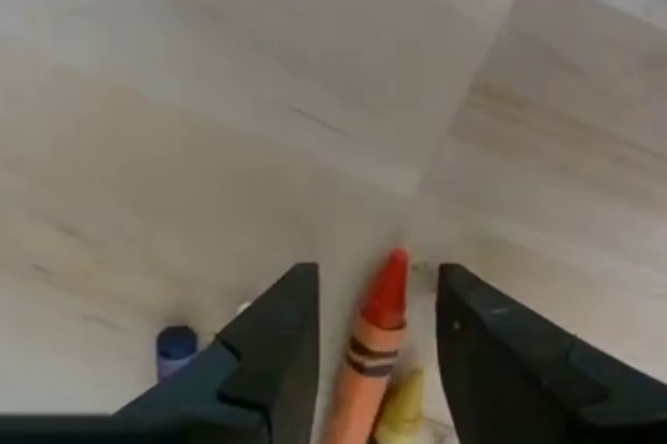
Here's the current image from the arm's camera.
What's the distance to the yellow crayon at (x=391, y=423) from the camera position in cm? Leave out the unit. -> 11.6
where's the orange crayon at (x=373, y=334) from the tool tip, lateral vertical and depth
In cm, please. Leave out the unit. Positive means left and down and forward. -> (0.3, 0.8, 0.0)
Shift the hand to face the yellow crayon at (x=391, y=423): how much over and up or down in cm? Leave out the unit. Positive means left and down. -> (-0.1, 2.7)
